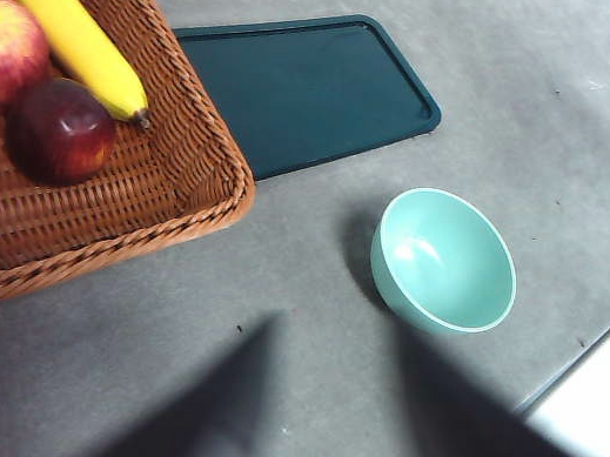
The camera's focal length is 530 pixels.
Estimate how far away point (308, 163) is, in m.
0.466
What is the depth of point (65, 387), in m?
0.309
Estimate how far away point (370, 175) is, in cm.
49.6
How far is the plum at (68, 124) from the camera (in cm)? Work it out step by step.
Actual span ≈ 6.4 cm
Opposite edges: (21, 172), (94, 99)
Span in the image = sqrt((94 - 21)^2 + (172 - 99)^2) = 103 px
Depth = focal length * actual span / span in the image = 530 * 6.4 / 103 = 32.9 cm
